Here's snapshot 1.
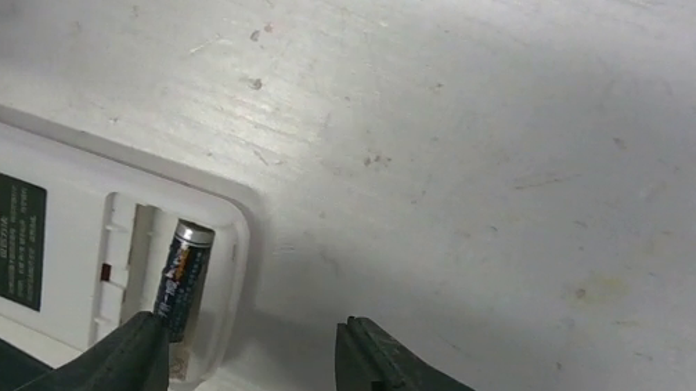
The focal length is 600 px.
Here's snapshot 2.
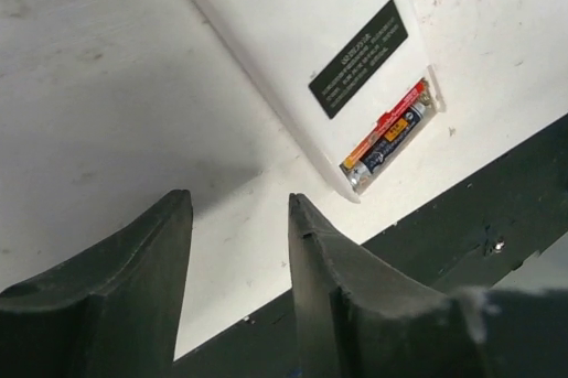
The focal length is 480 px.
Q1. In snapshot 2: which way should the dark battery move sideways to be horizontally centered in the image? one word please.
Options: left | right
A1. left

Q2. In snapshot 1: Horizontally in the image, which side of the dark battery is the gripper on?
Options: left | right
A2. right

